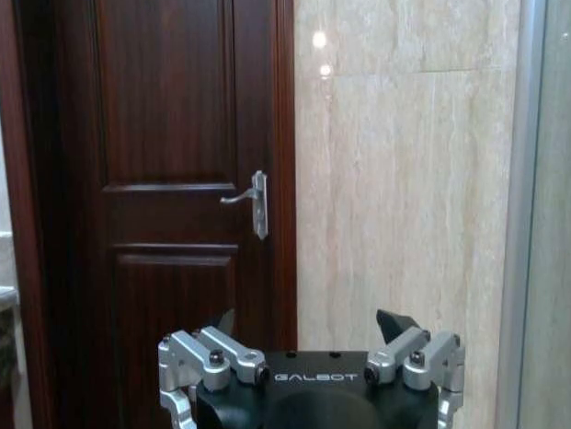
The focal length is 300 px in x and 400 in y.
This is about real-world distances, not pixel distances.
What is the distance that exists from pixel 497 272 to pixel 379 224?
11.74 inches

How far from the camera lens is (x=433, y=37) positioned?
67.9 centimetres

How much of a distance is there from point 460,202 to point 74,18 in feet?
3.74

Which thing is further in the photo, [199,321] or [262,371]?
[199,321]

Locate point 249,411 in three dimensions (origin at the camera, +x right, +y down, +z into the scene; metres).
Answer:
(-0.014, 0.057, 0.114)

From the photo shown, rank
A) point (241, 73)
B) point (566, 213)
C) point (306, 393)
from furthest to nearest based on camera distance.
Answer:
point (241, 73), point (566, 213), point (306, 393)

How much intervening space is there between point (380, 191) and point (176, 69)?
627mm

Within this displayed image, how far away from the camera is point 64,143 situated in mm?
926

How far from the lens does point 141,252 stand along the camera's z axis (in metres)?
0.93

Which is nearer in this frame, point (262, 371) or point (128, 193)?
point (262, 371)

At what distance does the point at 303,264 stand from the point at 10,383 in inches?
35.60

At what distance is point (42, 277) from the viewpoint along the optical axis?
865 mm

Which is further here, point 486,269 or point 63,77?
point 63,77

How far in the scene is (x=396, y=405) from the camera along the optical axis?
4.52 inches

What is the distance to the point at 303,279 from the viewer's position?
76.5 cm

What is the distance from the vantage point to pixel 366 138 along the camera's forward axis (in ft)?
2.35

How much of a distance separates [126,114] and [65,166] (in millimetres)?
235

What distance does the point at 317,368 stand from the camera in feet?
0.43

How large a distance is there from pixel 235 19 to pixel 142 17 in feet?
0.92

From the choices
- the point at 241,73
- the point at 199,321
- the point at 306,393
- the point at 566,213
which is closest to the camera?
the point at 306,393

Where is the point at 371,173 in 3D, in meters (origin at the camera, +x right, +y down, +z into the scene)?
(0.209, -0.075, 0.722)

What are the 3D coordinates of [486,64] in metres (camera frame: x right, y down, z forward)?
(0.460, -0.256, 0.670)

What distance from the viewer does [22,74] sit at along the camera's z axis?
0.82 meters
